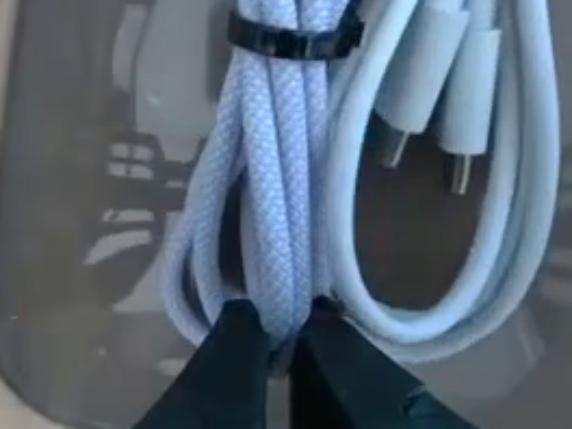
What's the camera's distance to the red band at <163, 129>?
no red band visible
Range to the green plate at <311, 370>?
not visible
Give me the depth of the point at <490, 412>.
128mm
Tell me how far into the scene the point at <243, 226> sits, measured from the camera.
109mm
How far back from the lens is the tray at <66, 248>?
125mm
